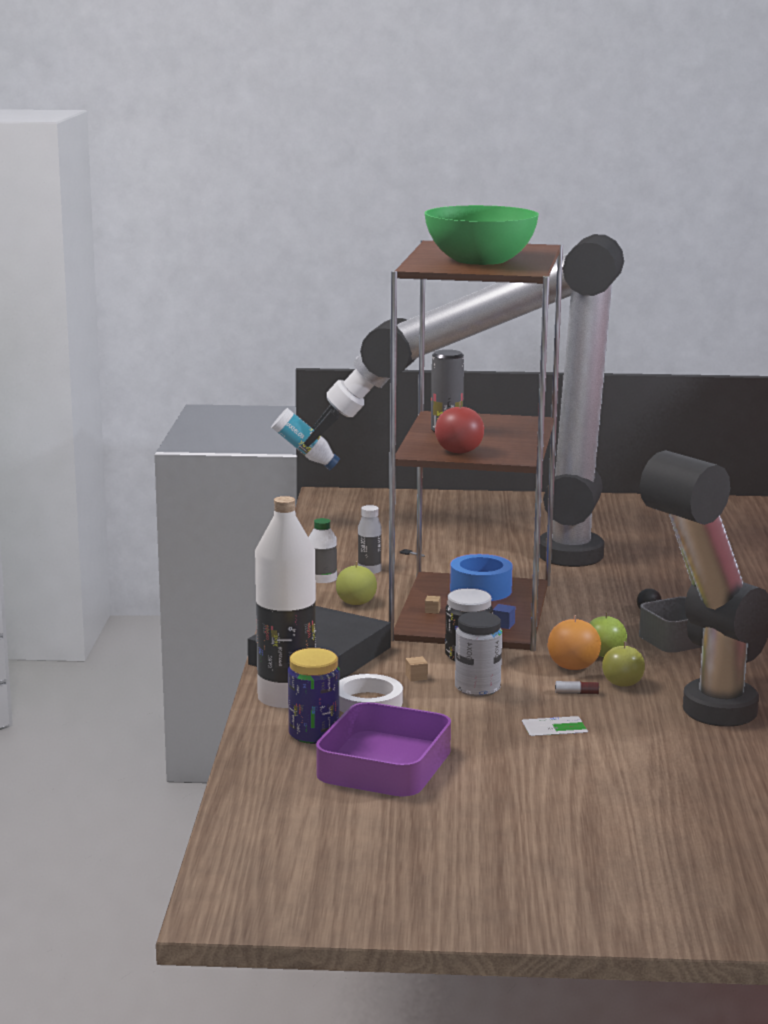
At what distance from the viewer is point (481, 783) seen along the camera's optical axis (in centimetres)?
231.8

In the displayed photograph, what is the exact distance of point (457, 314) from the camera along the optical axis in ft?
10.170

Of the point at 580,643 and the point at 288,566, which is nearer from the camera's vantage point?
the point at 288,566

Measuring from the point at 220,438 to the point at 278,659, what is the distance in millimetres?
1559

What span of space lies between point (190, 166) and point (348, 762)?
9.384 ft

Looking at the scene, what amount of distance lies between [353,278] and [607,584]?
81.32 inches

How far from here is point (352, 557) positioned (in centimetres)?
318.2

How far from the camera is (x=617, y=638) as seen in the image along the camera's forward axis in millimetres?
2708

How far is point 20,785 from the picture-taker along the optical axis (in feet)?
13.587

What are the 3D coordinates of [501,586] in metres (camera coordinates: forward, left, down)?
(2.943, -0.202, 0.128)

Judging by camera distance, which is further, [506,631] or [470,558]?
[470,558]

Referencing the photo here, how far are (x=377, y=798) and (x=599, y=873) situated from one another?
0.333m

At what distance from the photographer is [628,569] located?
10.266ft

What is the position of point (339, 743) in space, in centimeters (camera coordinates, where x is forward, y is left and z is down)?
(240.6, 6.2, 32.5)

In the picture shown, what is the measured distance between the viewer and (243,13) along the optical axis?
4.667m

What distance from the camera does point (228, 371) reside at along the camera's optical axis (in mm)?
4976
